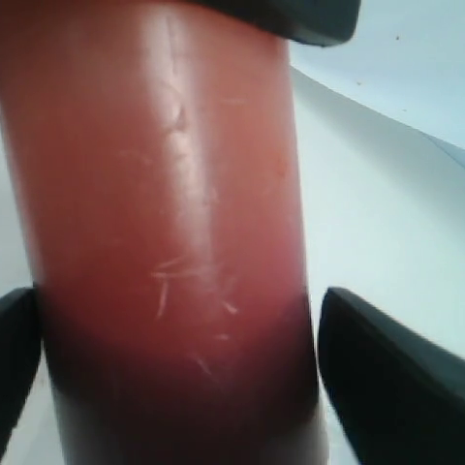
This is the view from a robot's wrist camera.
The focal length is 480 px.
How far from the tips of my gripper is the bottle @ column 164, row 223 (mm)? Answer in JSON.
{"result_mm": 46}

